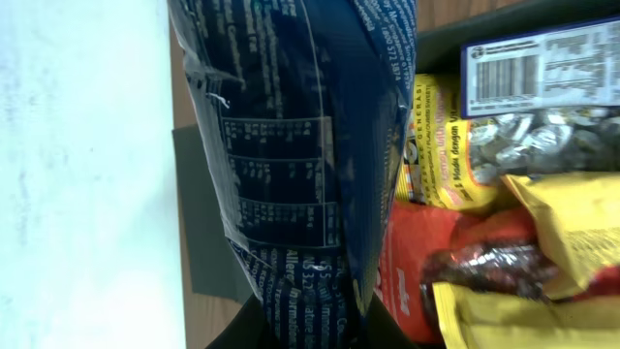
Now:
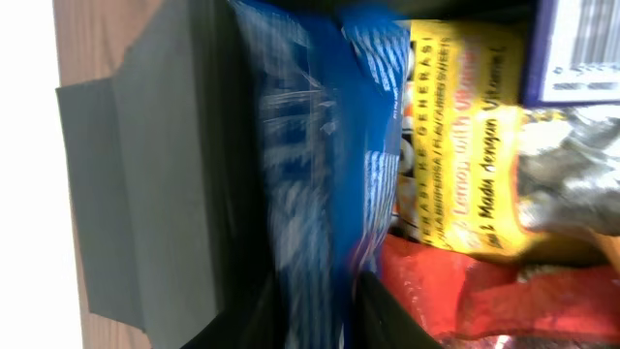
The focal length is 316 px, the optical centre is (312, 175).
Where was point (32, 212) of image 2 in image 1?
[155, 218]
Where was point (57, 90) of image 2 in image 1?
[173, 132]
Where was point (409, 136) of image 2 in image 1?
[413, 140]
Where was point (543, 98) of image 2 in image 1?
[468, 114]
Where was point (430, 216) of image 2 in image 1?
[429, 185]
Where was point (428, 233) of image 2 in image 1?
[429, 196]
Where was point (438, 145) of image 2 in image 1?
[429, 143]
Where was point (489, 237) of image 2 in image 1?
[462, 192]
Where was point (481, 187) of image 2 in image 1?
[453, 163]
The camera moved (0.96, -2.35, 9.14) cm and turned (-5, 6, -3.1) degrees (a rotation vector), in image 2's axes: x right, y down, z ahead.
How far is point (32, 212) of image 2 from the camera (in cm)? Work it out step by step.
Match in image 1: (155, 218)
Lens distortion: small
Corrected for the turn = (155, 218) rotated by (5, -6, 3.1) degrees = (111, 182)
Parallax in x = 111 − 32 = 79 px
Pixels from centre = 111 − 312 = -201 px
Depth = (focal length × move right − pixels from centre × move ahead) ÷ parallax = (316 × 0.96 − (-201) × 9.14) ÷ 79 = (303.36 − (-1837.14)) ÷ 79 = 2140.5 ÷ 79 = 27.1 cm
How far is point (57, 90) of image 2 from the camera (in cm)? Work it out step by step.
Match in image 1: (173, 132)
Lens distortion: small
Corrected for the turn = (173, 132) rotated by (5, -6, 3.1) degrees = (132, 91)
Parallax in x = 132 − 57 = 75 px
Pixels from centre = 132 − 312 = -180 px
Depth = (focal length × move right − pixels from centre × move ahead) ÷ parallax = (316 × 0.96 − (-180) × 9.14) ÷ 75 = (303.36 − (-1645.2)) ÷ 75 = 1948.56 ÷ 75 = 26.0 cm
